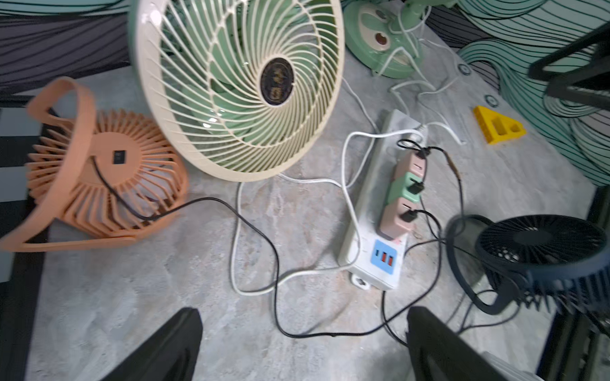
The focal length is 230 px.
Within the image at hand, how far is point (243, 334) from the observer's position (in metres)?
0.248

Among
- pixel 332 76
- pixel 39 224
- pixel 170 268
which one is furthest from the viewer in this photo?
pixel 332 76

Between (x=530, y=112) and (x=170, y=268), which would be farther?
(x=530, y=112)

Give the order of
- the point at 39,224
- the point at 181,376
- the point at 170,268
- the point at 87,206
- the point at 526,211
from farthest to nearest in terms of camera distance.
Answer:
1. the point at 526,211
2. the point at 170,268
3. the point at 87,206
4. the point at 39,224
5. the point at 181,376

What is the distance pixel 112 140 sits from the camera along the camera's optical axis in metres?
0.225

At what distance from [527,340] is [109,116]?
2.006 ft

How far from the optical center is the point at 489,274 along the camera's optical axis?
325 millimetres

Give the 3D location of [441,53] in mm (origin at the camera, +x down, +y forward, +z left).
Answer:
(-334, 593, -356)

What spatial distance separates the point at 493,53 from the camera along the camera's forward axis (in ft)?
2.042

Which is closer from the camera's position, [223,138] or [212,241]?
[223,138]

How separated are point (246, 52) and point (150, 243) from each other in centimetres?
21.7

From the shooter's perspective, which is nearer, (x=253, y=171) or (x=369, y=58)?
(x=253, y=171)

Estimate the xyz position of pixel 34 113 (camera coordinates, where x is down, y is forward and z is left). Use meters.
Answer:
(-0.073, 0.224, 0.271)

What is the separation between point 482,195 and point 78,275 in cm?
60.8

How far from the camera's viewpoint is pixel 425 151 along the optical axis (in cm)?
32.0

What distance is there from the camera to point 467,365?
6.3 cm

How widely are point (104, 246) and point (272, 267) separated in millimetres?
175

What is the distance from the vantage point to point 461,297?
1.110 ft

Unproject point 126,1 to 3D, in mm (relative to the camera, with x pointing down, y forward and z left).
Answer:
(-245, 310, 247)

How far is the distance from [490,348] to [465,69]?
600 mm

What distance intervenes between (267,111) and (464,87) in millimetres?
562

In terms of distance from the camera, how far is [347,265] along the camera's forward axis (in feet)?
0.849

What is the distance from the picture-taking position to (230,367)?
0.235 meters
